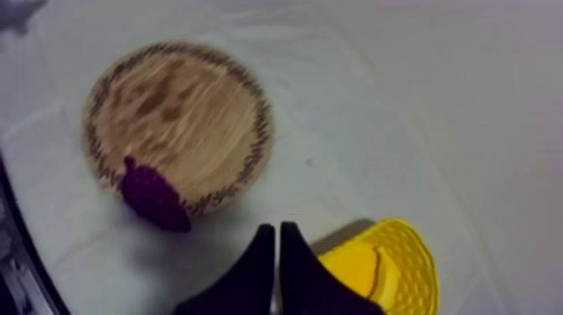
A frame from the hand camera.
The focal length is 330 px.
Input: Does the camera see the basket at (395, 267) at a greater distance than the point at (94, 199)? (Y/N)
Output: Y
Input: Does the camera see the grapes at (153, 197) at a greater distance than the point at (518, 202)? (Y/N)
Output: N
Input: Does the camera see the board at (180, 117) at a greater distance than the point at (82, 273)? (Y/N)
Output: Y
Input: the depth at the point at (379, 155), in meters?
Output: From where the picture was taken, the point at (379, 155) is about 0.565 m away.
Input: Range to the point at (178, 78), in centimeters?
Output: Seen from the camera, the point at (178, 78) lies at a depth of 49.6 cm.
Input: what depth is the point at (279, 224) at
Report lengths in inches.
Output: The estimated depth of the point at (279, 224) from the camera is 18.6 in.
